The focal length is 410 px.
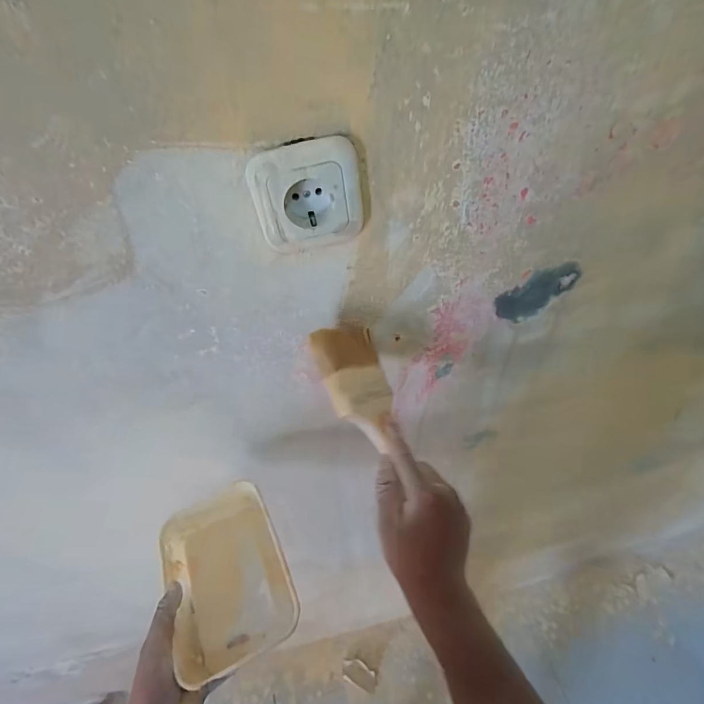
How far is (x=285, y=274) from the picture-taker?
367mm

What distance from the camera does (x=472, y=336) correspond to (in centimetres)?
46.7

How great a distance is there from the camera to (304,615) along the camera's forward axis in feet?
3.388

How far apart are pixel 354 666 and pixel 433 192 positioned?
1361 millimetres

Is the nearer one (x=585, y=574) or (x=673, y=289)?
(x=673, y=289)

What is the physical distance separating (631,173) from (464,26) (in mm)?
209

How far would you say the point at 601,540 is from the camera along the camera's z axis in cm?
130.5

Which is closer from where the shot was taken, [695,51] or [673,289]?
[695,51]

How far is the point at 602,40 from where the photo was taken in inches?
11.36

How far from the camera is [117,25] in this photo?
22.8 cm

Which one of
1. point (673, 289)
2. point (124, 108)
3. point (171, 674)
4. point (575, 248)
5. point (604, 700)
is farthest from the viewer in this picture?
point (604, 700)

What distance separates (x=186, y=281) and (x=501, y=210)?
282mm

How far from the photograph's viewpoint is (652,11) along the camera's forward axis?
11.12 inches

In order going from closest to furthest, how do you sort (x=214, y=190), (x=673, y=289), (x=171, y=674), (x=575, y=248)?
1. (x=214, y=190)
2. (x=171, y=674)
3. (x=575, y=248)
4. (x=673, y=289)

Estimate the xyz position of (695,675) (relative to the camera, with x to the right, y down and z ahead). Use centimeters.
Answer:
(95.0, 89.7, 114.3)

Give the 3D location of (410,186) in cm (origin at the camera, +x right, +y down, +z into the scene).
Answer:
(4.7, -13.4, 33.2)

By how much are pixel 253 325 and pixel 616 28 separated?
35.8 centimetres

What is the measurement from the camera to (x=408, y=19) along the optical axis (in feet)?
0.839

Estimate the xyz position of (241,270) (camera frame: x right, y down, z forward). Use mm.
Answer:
(-97, -71, 352)

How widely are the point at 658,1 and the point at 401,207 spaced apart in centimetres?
21.1

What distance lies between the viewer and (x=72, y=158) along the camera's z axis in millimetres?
266

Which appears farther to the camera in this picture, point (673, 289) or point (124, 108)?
point (673, 289)

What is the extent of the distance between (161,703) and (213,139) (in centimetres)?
45.0
